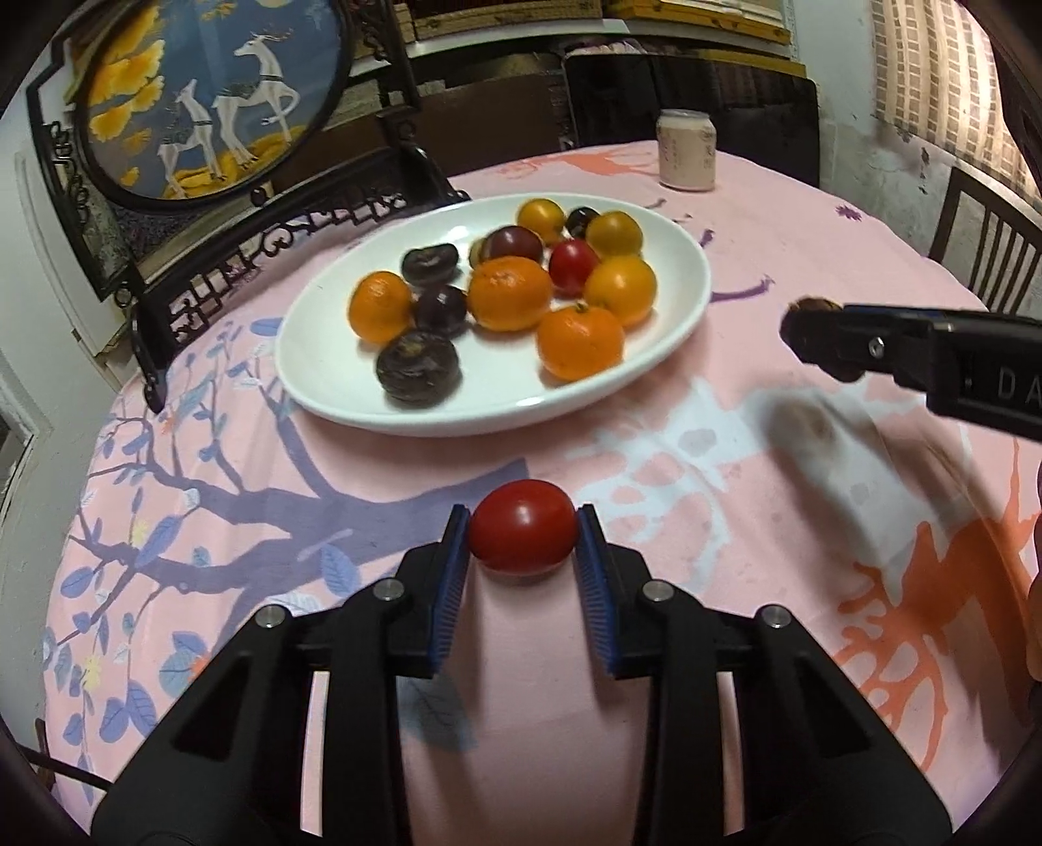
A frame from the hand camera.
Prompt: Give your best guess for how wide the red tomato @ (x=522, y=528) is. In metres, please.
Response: about 0.032 metres

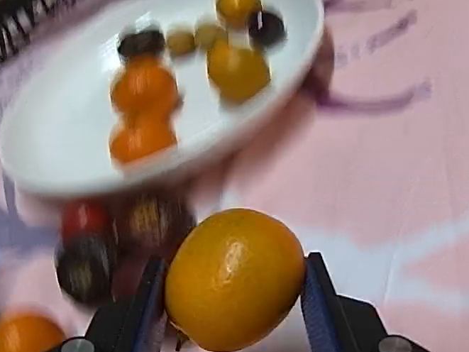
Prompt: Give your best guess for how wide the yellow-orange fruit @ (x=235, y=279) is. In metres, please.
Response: about 0.033 metres

